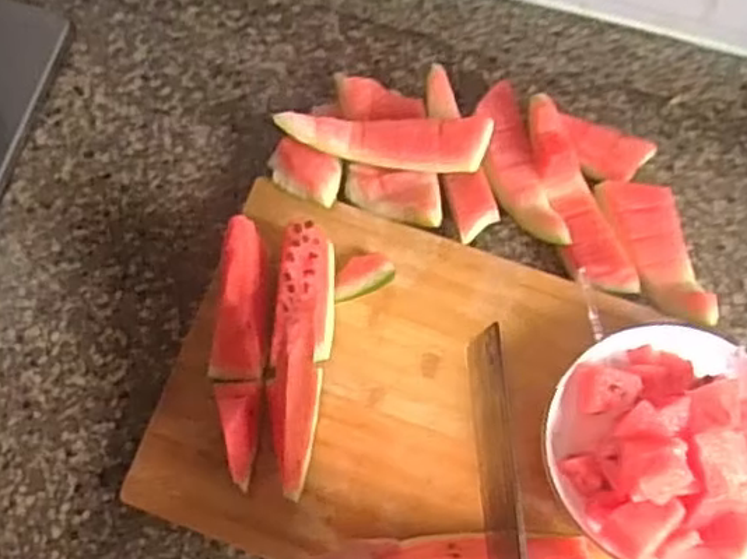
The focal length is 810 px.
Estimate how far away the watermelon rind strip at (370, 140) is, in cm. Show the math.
Edge pixels: (273, 121), (494, 126)
Actual size ≈ 16.5 cm
Size in pixels = sqrt((494 - 273)^2 + (126 - 121)^2) = 221 px
Depth = focal length * actual size / size in pixels = 810 * 16.5 / 221 = 60.5 cm
